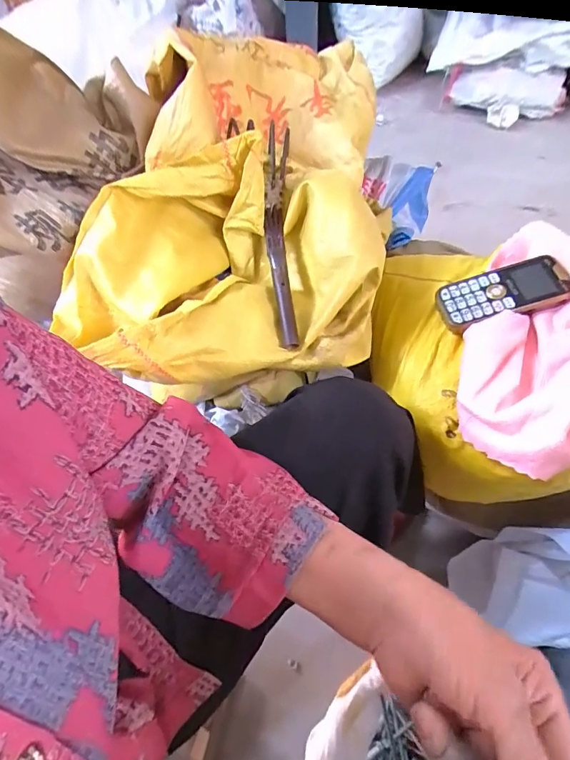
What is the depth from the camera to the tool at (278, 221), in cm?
46.6
